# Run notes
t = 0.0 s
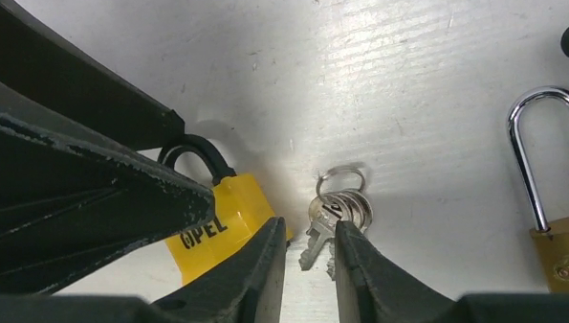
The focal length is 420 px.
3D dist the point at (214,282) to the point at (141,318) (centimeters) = 5.0
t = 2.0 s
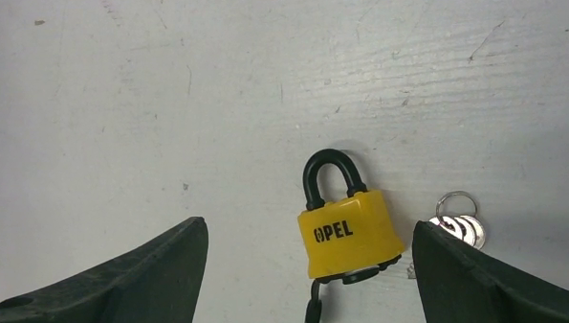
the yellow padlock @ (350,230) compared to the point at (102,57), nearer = yellow padlock @ (350,230)
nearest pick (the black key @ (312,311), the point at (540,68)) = point at (540,68)
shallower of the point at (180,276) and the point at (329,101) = point at (180,276)
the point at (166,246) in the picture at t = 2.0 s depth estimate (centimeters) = 11.4
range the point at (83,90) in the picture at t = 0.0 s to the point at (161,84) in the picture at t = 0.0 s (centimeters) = 3.9
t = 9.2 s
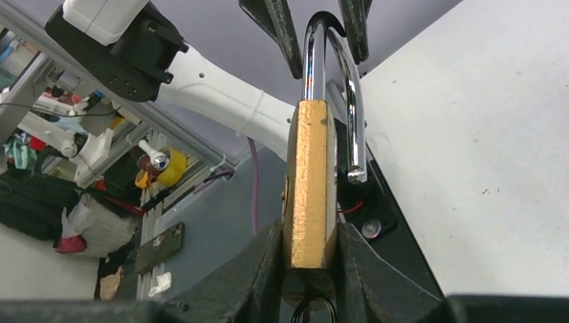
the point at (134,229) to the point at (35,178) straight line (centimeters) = 62.7
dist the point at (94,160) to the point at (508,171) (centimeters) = 124.5
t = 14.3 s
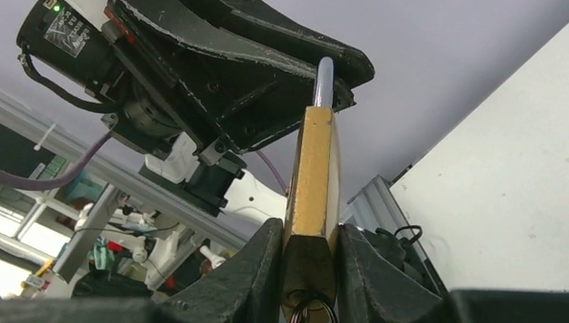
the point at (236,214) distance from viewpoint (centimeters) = 58.0
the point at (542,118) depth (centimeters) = 61.0
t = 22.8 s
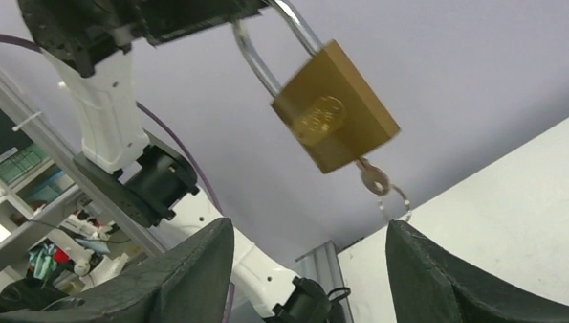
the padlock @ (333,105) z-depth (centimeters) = 18.8
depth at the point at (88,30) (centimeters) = 35.0
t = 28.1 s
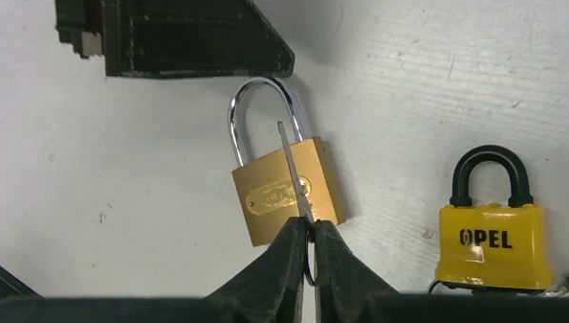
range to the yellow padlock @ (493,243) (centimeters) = 17.1
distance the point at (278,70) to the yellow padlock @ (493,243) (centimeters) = 12.8
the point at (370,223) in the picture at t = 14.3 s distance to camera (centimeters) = 78.9
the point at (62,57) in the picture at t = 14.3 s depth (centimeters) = 27.3
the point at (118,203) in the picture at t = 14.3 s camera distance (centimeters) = 101.8
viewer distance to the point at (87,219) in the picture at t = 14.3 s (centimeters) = 93.0
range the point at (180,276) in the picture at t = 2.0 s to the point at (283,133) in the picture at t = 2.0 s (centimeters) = 13.3
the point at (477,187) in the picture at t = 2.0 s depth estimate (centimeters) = 19.2
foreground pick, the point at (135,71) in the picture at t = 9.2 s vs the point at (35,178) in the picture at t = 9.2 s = point at (135,71) in the picture at t = 9.2 s
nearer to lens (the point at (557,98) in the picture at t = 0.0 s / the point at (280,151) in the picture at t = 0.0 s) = point at (557,98) in the picture at t = 0.0 s
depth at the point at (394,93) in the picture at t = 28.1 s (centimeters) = 21.9
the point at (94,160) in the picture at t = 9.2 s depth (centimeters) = 137.8
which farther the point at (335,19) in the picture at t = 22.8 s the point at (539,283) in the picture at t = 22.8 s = point at (335,19) in the picture at t = 22.8 s
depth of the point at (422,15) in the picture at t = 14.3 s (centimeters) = 69.6
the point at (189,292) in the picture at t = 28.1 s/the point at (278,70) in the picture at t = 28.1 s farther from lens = point at (189,292) in the picture at t = 28.1 s
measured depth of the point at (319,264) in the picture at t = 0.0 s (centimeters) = 18.2
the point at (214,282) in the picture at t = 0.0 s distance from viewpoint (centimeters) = 8.8
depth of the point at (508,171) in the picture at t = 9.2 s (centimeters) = 50.5
